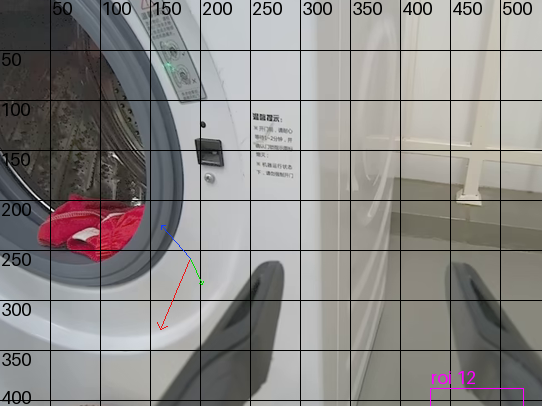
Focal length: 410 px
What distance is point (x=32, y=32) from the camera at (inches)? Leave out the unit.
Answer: 28.1
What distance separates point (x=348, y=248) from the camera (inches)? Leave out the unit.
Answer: 16.6
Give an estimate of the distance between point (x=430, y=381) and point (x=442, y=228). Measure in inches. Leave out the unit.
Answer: 21.8
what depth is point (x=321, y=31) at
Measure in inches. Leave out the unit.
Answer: 10.8
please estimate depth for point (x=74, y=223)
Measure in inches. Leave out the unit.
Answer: 21.3
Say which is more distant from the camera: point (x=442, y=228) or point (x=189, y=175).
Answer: point (x=442, y=228)
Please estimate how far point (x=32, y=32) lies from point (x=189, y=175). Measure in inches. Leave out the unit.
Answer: 19.8
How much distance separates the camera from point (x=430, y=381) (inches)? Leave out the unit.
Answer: 26.5
